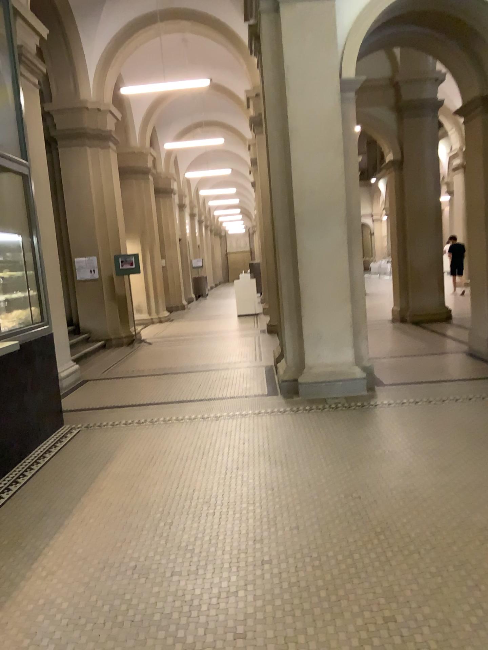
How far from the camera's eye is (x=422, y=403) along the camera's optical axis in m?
4.98

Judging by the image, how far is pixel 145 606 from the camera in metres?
2.32

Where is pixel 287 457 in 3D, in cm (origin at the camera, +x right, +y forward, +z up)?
(31, 394, -98)

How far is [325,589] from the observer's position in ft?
7.66

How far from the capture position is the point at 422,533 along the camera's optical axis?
271 cm

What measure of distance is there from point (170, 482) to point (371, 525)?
55.8 inches

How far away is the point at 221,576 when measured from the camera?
8.20 ft

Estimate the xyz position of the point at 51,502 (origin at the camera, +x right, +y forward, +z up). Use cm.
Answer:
(-125, 346, -115)

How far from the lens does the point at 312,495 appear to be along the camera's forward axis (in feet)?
10.7

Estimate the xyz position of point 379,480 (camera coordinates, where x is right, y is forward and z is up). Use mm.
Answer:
(842, 3400, -988)

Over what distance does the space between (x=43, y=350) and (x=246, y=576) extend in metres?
3.13

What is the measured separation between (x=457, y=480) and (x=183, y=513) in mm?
1672

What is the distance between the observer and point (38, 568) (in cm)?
269

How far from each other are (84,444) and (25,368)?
82cm

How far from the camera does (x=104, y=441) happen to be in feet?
15.0

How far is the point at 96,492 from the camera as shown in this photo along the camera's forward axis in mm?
3564
